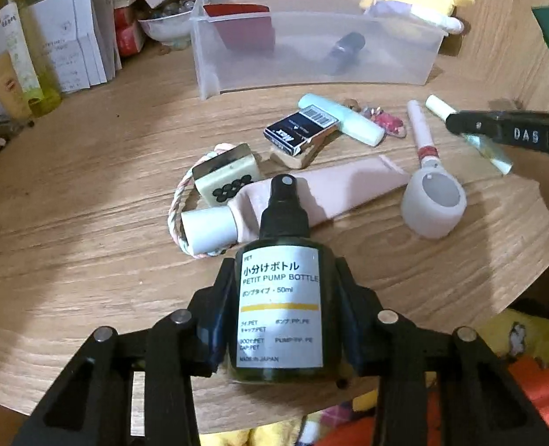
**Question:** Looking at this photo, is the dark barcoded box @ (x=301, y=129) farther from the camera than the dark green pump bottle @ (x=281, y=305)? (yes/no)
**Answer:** yes

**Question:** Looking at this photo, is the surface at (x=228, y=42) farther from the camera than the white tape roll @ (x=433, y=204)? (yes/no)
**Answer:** yes

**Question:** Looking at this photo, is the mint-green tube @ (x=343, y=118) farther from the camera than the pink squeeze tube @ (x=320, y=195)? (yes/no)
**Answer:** yes

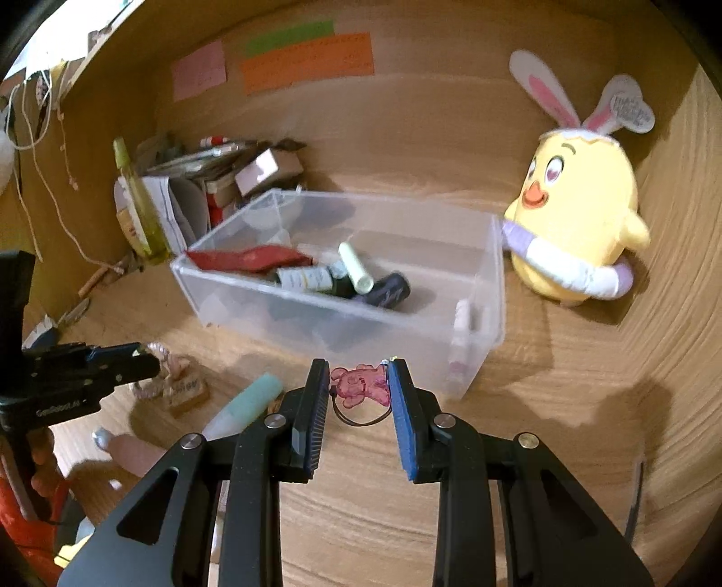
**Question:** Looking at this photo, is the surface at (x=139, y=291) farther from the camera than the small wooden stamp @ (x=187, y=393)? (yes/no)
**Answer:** yes

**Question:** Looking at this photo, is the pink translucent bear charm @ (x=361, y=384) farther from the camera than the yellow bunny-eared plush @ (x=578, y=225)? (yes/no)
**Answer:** no

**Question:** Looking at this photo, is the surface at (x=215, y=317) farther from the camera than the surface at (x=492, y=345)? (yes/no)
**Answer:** yes

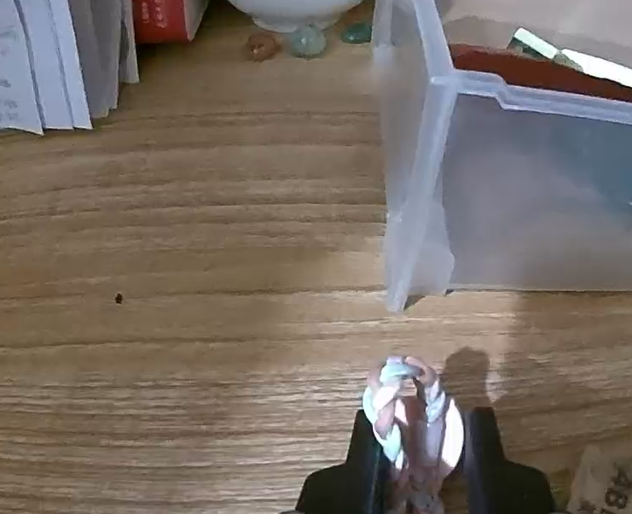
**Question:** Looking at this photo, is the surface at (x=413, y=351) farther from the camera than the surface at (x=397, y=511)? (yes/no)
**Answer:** yes

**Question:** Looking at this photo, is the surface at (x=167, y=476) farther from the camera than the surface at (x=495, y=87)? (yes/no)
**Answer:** yes

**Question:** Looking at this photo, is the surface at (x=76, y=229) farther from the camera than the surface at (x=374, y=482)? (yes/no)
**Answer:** yes

